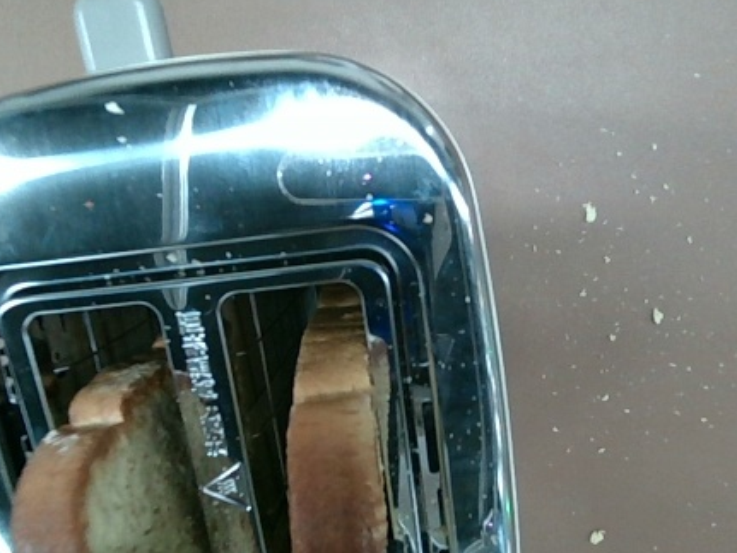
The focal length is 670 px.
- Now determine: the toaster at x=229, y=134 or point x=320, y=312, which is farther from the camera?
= point x=320, y=312
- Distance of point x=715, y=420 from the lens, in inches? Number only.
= 13.7
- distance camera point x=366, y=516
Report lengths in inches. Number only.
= 4.9
